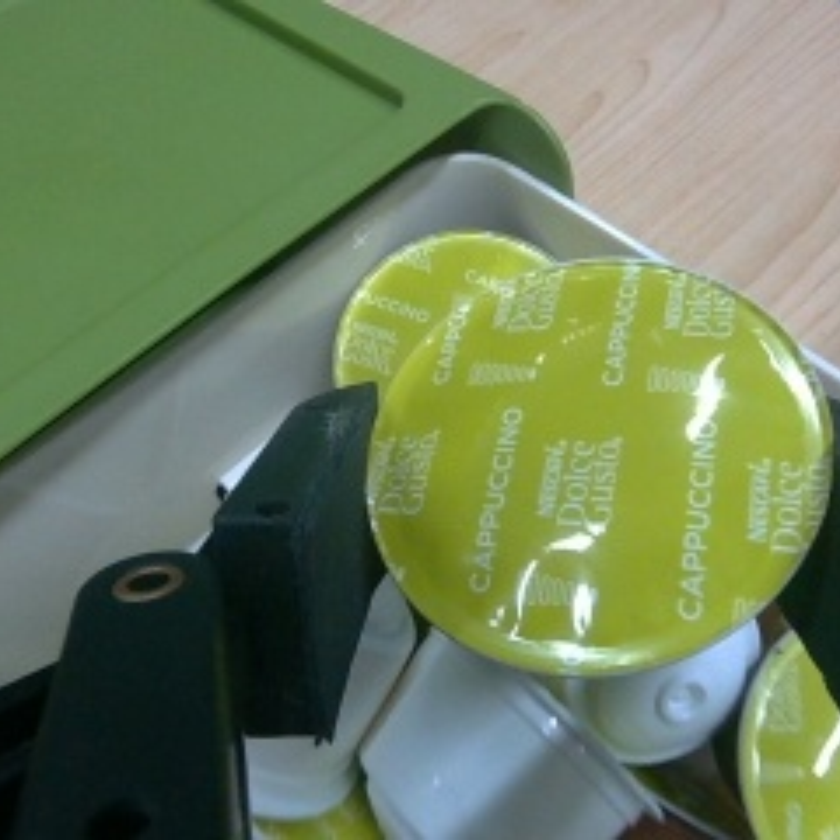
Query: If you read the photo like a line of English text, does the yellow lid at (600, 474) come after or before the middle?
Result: After
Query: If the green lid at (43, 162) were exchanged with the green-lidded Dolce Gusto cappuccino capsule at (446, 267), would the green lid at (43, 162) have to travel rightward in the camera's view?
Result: Yes
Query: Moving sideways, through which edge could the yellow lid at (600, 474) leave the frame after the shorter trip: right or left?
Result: Right
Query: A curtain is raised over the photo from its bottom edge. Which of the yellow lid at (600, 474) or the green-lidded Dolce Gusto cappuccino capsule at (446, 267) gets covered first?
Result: The yellow lid
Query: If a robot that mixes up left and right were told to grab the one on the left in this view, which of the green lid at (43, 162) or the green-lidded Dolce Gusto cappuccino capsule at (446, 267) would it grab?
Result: The green-lidded Dolce Gusto cappuccino capsule
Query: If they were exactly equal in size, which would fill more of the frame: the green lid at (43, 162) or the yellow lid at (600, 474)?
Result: The yellow lid
